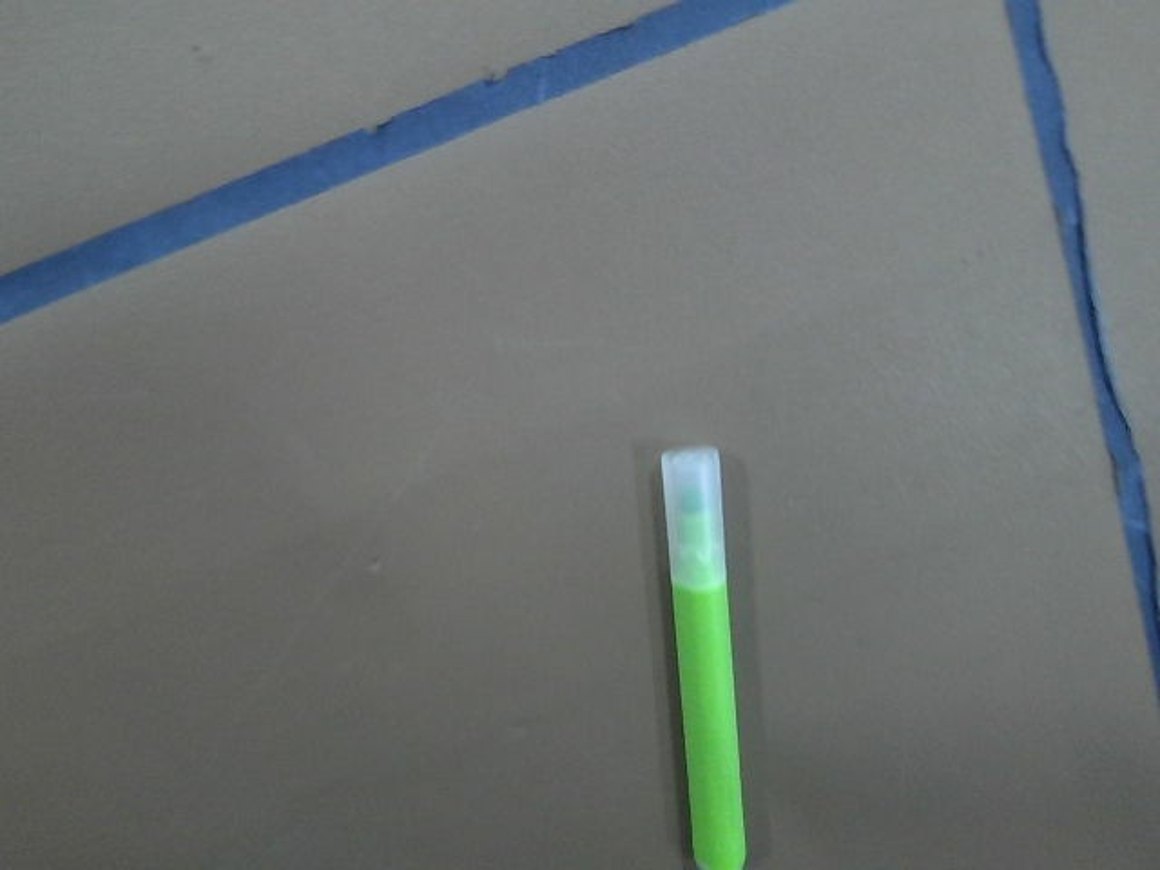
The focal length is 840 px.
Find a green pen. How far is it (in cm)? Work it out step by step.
Position in the image: (691, 472)
Endpoints: (678, 661), (730, 657)
Span in the image = √((730 − 678)² + (661 − 657)²) = 52 px
Physical span ≈ 1.5 cm
Distance from the camera = focal length × physical span / span in the image = 840 × 1.5 / 52 = 24.2 cm
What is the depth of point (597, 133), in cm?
20.7
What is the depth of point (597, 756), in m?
0.250
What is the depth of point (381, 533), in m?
0.224
